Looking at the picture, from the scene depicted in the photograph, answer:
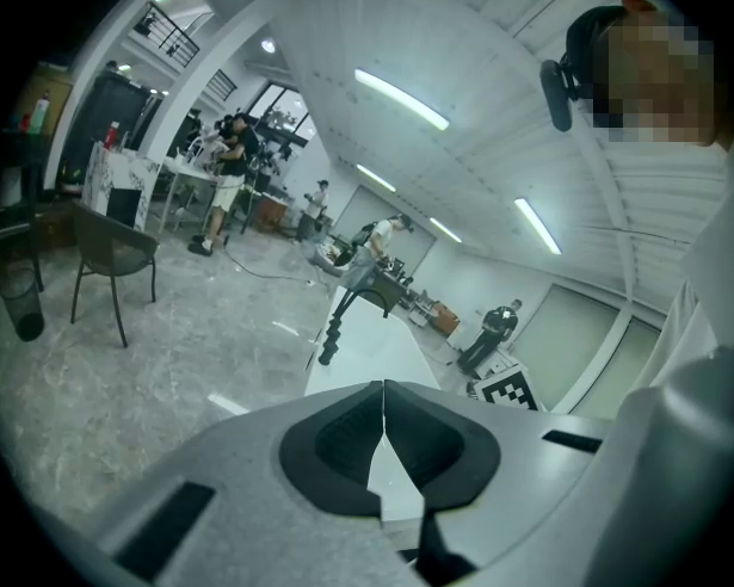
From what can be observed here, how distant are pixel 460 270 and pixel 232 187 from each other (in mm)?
5385

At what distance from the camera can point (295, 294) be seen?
2162mm

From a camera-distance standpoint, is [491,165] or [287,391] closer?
[287,391]

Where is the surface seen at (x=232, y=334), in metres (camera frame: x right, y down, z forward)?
(-0.958, 0.291, 1.112)

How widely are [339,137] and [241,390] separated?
5.100 metres

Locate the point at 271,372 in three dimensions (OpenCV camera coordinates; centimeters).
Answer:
(-63.1, 52.0, 106.6)

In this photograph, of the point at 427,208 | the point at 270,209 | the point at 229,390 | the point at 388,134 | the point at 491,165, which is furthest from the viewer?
the point at 427,208

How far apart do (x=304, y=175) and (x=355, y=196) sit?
1.661 metres

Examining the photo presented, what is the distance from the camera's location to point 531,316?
289.9 centimetres

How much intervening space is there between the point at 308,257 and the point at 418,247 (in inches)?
116.67

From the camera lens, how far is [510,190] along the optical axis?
6.544ft

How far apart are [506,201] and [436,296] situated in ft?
10.786

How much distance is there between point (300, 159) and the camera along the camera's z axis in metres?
4.596

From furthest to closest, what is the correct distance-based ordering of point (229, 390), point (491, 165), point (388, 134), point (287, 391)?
point (388, 134), point (491, 165), point (287, 391), point (229, 390)

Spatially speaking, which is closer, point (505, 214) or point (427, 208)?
point (505, 214)

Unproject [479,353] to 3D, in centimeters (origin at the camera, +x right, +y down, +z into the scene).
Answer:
(204.0, 111.2, 287.7)

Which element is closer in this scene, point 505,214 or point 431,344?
point 505,214

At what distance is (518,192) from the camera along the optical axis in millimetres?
1899

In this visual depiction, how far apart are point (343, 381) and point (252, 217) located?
12.964ft

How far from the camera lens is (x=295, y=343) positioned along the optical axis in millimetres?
1445

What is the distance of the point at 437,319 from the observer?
15.336ft

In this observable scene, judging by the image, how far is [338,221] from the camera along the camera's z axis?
505.7cm

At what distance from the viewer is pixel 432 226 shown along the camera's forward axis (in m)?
4.662
